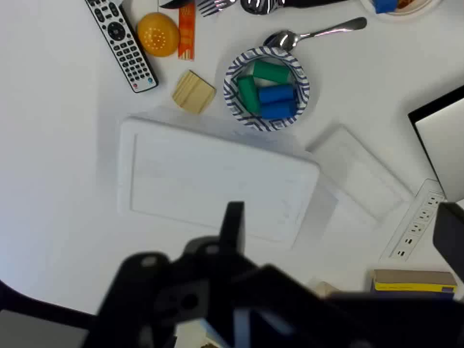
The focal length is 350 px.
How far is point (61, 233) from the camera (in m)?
0.86
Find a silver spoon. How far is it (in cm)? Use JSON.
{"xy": [283, 40], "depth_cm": 60.2}
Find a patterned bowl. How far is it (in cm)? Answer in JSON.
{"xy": [262, 52], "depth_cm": 59.3}
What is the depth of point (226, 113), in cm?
67.5
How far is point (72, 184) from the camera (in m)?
0.78
